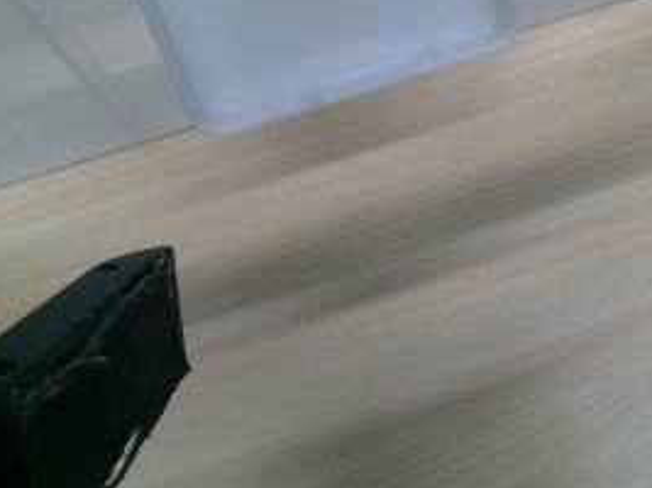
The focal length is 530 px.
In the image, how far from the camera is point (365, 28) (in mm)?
106

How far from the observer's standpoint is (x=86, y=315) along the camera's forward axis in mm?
74

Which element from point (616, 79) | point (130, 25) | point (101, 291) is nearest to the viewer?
point (101, 291)

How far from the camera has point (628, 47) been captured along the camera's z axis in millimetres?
164

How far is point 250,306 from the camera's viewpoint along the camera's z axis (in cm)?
15.1

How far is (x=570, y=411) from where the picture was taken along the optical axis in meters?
0.13

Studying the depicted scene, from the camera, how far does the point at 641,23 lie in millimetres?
166

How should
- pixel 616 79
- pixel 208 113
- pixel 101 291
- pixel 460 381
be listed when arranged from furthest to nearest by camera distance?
1. pixel 616 79
2. pixel 460 381
3. pixel 208 113
4. pixel 101 291

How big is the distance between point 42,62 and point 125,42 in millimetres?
27

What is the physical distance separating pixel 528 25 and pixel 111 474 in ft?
0.56

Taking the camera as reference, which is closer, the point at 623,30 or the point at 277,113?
the point at 277,113

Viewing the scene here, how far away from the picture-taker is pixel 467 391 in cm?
13.7

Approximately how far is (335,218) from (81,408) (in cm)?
9.6

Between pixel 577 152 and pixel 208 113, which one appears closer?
pixel 208 113

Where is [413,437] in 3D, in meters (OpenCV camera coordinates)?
(0.023, 0.050, 0.135)

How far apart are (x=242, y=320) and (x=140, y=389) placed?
67 mm

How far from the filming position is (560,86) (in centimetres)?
16.2

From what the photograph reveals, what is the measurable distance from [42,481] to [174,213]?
0.10m

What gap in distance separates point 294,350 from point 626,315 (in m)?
0.09

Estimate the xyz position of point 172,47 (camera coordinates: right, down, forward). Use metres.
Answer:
(-0.028, -0.037, 0.102)

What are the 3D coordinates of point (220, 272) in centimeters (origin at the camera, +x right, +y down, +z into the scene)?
(-2.9, 0.8, 15.5)

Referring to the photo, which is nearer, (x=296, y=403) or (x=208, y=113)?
(x=208, y=113)

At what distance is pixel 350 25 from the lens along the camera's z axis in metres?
0.10
